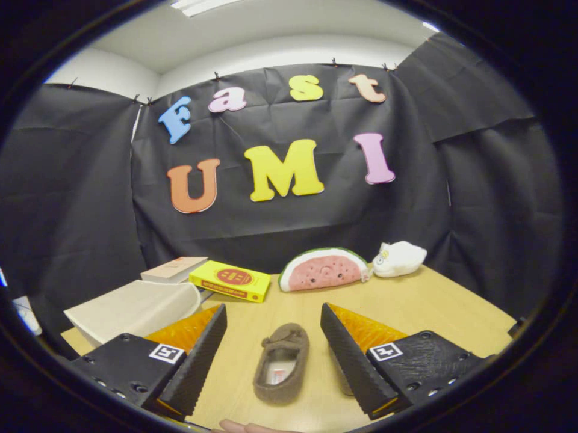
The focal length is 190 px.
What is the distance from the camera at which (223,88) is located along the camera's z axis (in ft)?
3.031

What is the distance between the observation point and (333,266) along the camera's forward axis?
0.584 meters

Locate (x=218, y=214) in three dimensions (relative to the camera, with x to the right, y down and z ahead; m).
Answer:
(-0.350, -0.013, 0.928)

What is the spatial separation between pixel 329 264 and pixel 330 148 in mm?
648

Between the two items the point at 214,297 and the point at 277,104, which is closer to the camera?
the point at 214,297

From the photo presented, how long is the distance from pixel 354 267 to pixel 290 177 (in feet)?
1.825

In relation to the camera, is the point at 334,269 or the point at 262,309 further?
the point at 334,269

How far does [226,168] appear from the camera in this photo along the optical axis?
0.929 m

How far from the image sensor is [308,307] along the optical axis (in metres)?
0.483

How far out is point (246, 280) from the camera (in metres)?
0.606

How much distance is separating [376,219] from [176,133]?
127.5 centimetres

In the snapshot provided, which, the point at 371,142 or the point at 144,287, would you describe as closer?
the point at 144,287

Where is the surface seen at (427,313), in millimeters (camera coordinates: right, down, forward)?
(339, 261, 312)

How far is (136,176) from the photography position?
3.008 ft

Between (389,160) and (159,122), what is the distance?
1.460 metres

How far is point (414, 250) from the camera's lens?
0.556 meters

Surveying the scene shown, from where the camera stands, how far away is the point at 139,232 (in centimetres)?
91.5
